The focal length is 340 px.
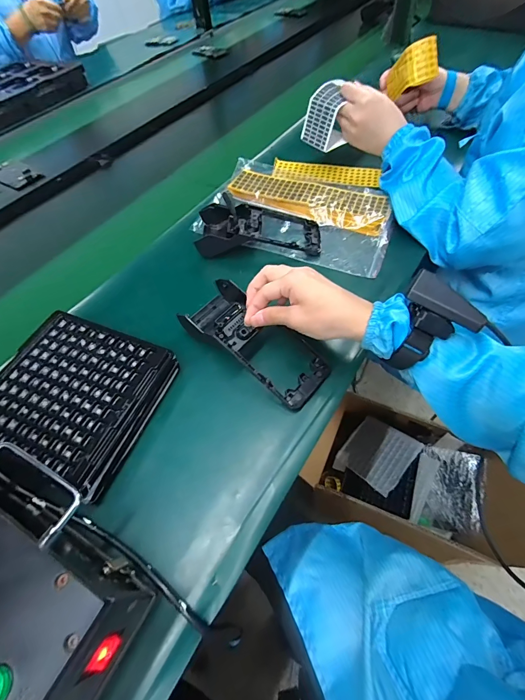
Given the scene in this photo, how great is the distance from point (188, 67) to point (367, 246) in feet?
3.570

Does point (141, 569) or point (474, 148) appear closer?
point (141, 569)

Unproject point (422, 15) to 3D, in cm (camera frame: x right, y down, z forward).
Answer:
(47.5, -99.5, 100.6)

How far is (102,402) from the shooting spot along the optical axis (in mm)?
339

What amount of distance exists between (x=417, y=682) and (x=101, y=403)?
0.414 m

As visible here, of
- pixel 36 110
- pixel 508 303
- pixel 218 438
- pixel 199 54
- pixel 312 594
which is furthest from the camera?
pixel 199 54

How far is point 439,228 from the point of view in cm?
47.7

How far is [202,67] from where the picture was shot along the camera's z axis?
122.0 centimetres

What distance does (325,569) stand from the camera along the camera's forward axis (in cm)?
46.7

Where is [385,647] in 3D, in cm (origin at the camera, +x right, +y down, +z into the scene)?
(13.8, 33.2, 37.7)

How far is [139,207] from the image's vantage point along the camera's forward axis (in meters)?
0.693

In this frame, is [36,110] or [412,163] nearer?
[412,163]

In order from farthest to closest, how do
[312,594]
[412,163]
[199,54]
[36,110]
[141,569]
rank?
[199,54] → [36,110] → [412,163] → [312,594] → [141,569]

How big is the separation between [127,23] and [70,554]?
252.9cm

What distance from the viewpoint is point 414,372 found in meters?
0.329

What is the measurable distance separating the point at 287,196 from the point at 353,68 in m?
0.744

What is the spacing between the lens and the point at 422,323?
0.303m

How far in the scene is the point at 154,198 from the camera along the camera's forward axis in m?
0.704

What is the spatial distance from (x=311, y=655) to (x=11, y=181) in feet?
3.166

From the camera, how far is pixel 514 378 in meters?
0.292

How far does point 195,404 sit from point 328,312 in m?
0.179

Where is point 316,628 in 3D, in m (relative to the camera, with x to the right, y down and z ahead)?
(0.068, 0.354, 0.430)

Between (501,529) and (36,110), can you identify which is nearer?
(501,529)
